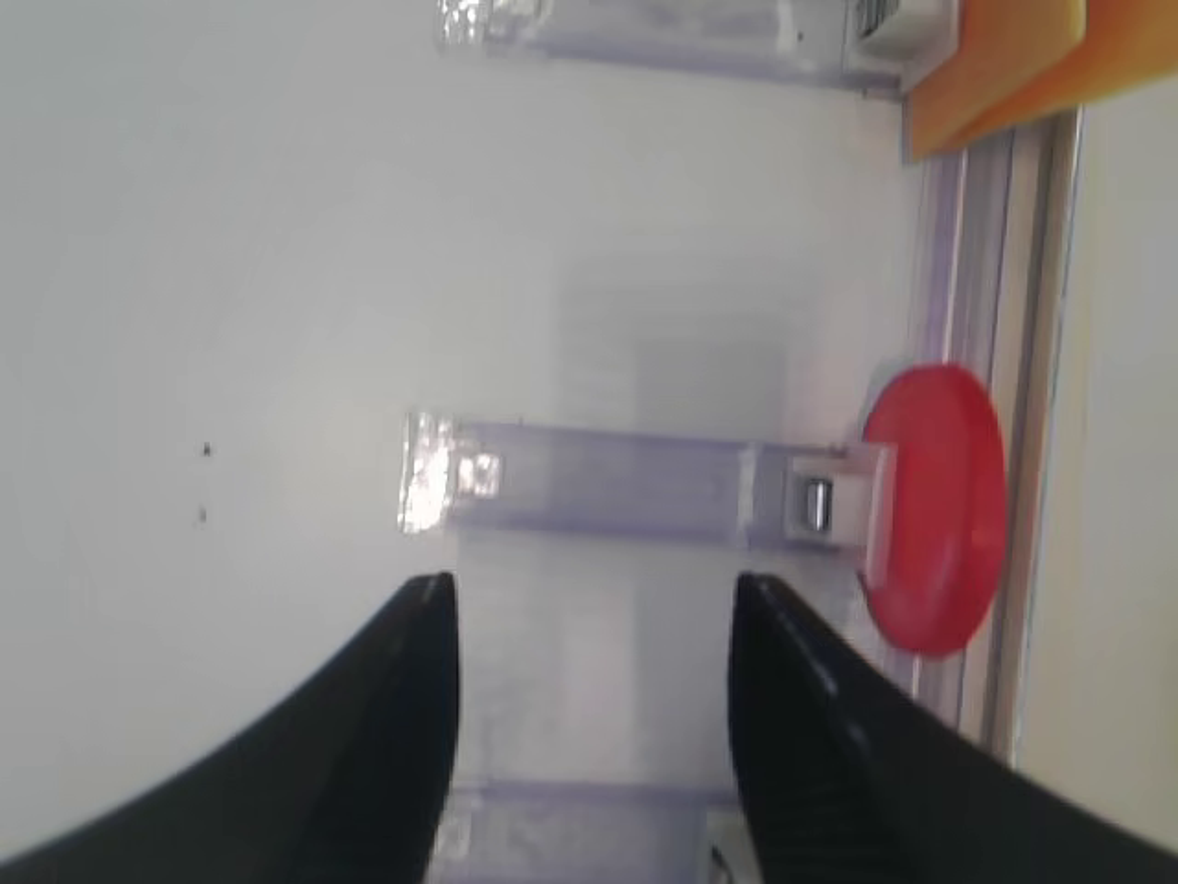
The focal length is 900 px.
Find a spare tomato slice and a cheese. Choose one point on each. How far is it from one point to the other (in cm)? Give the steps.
Spare tomato slice: at (934, 509), depth ~ 23.9 cm
Cheese: at (1004, 67), depth ~ 23.6 cm
Offset across the image ~ 11.6 cm
Depth offset = 23.9 - 23.6 = 0.3 cm
Distance = sqrt(offset across the image**2 + depth offset**2) = sqrt(11.6**2 + 0.3**2) = 11.6 cm
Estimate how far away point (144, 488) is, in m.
0.288
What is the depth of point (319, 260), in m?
0.291
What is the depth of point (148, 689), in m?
0.288
